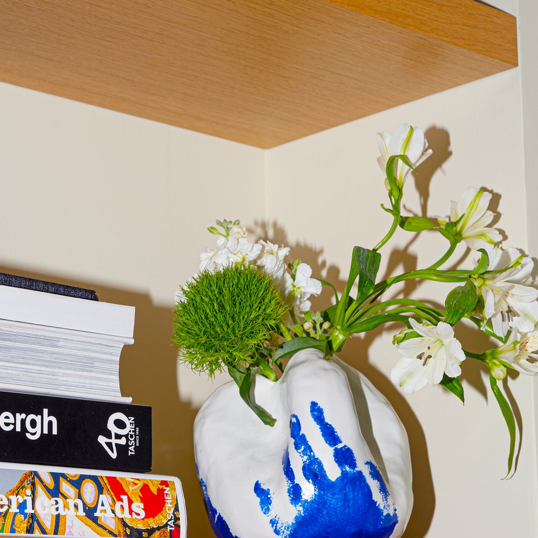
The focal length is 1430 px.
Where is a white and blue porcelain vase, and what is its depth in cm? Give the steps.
Position in the image: (305, 461)
Opposite edges: (194, 446), (410, 475)
Span in pixels = sqrt((410 - 194)^2 + (475 - 446)^2) = 218 px
Actual span: about 13.6 cm
Distance from the camera = focal length * actual span / span in pixels = 1430 * 13.6 / 218 = 89.2 cm
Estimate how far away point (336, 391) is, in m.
0.888
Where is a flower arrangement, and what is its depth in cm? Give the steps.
Position in the image: (286, 321)
Opposite edges: (177, 306), (537, 294)
Span in pixels = sqrt((537 - 177)^2 + (306 - 294)^2) = 360 px
Actual span: about 23.2 cm
Distance from the camera = focal length * actual span / span in pixels = 1430 * 23.2 / 360 = 92.2 cm
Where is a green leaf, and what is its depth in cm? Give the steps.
Position in the image: (507, 419)
Opposite edges: (490, 373), (508, 476)
Span in pixels = sqrt((508 - 490)^2 + (476 - 373)^2) = 105 px
Actual span: about 6.8 cm
Distance from the camera = focal length * actual span / span in pixels = 1430 * 6.8 / 105 = 92.6 cm
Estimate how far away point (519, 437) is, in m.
0.956
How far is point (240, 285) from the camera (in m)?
0.901
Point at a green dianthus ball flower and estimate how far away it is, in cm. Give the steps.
Position in the image: (226, 317)
Opposite edges: (180, 358), (270, 279)
Span in pixels = sqrt((270 - 180)^2 + (358 - 279)^2) = 120 px
Actual span: about 7.5 cm
Distance from the camera = focal length * actual span / span in pixels = 1430 * 7.5 / 120 = 89.4 cm
